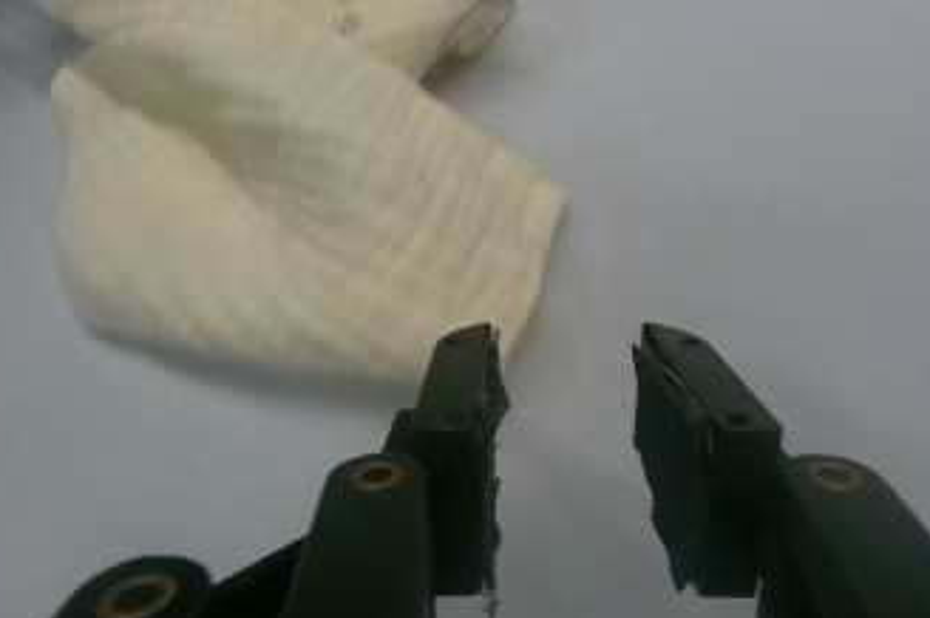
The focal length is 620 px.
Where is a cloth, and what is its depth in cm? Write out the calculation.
Pixel: (296, 225)
Endpoints: (62, 181), (564, 201)
Size in pixels = √((564 - 62)² + (201 - 181)²) = 502 px
Actual size ≈ 15.1 cm
Depth = focal length · actual size / size in pixels = 620 · 15.1 / 502 = 18.6 cm
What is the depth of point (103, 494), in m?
0.16
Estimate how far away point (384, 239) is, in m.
0.17
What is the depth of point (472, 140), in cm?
18.2
